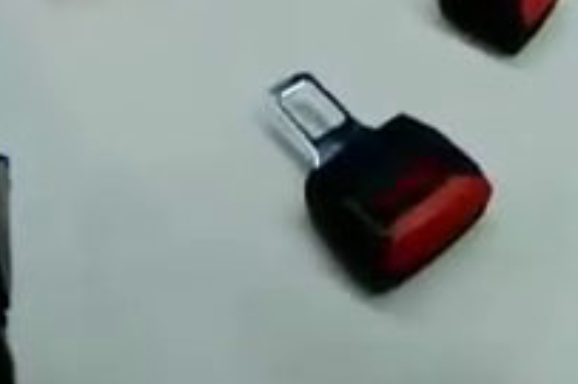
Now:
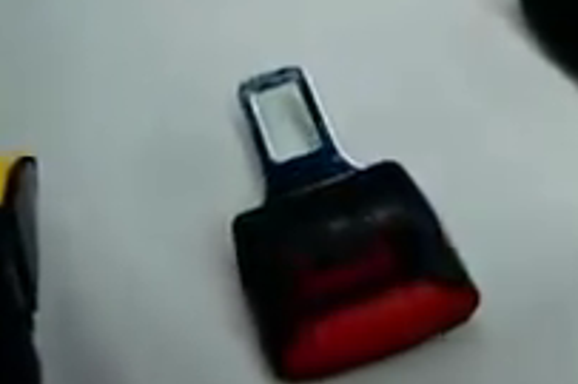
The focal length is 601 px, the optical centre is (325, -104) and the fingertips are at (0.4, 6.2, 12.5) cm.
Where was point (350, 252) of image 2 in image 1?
[403, 172]
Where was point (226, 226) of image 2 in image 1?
[297, 187]
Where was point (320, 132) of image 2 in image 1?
[340, 109]
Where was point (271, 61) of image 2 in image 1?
[285, 71]
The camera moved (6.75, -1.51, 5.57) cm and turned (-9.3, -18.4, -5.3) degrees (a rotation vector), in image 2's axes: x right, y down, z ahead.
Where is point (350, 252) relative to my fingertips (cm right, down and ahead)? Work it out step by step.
Match in image 1: (403, 172)
Lens distortion: significant, but it mostly cancels in the depth
Corrected for the turn = (403, 172) rotated by (9.3, 18.4, 5.3) degrees = (580, 95)
Disparity in x = 580 - 350 = 230 px
Pixels from centre = 580 - 325 = 255 px
Depth = (focal length × move right - pixels from centre × move ahead) / disparity = (601 × 6.75 - 255 × 5.57) / 230 = (4056.75 - 1420.35) / 230 = 2636.4 / 230 = 11.5 cm
Right of the camera ≈ 0.5 cm
Down from the camera ≈ 7.8 cm
From the fingertips = (right, down, depth) - fingertips = (0.5, 7.8, 11.5) - (0.4, 6.2, 12.5) = (0.1, 1.6, -1.0) cm
Between the fingers? maybe
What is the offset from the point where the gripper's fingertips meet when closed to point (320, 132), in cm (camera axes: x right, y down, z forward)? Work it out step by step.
Match in image 1: (340, 109)
Lens distortion: significant, but it mostly cancels in the depth
Corrected for the turn = (340, 109) rotated by (9.3, 18.4, 5.3) degrees = (520, 22)
Disparity in x = 520 - 320 = 200 px
Pixels from centre = 520 - 325 = 195 px
Depth = (focal length × move right - pixels from centre × move ahead) / disparity = (601 × 6.75 - 195 × 5.57) / 200 = (4056.75 - 1086.15) / 200 = 2970.6 / 200 = 14.9 cm
Right of the camera ≈ -0.1 cm
Down from the camera ≈ 6.2 cm
From the fingertips = (right, down, depth) - fingertips = (-0.1, 6.2, 14.9) - (0.4, 6.2, 12.5) = (-0.5, 0.0, 2.4) cm
Between the fingers? no
